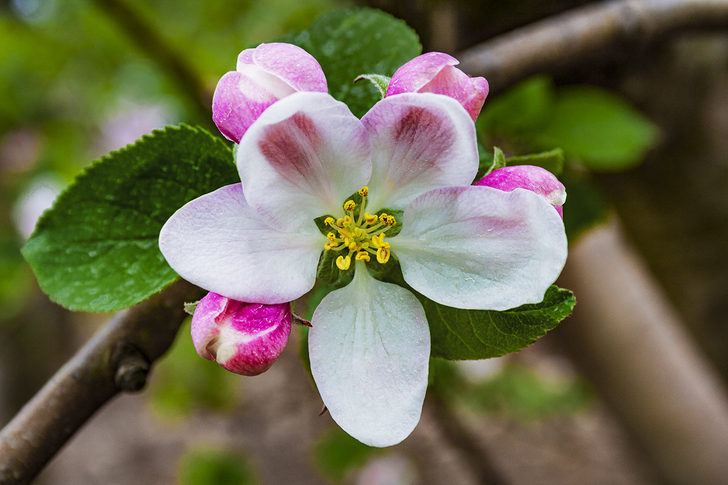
* **the small green leaflet at (124, 218) to the magenta bud at (262, 84) dist:** 3 cm
* **the unopened bud at (240, 333) distance from lens:** 8 cm
* **depth at the white flower petal at (371, 359):** 9 cm
* **camera range to the apple blossom flower at (424, 248):** 9 cm
* **the magenta bud at (262, 84) depth value:** 8 cm
* **Euclidean the apple blossom flower at (424, 248)–the unopened bud at (240, 333):** 2 cm
* **camera-to-small green leaflet at (124, 218) distance:** 10 cm
* **estimated 3D distance, the spot at pixel (517, 212) to the white flower petal at (371, 359):** 2 cm
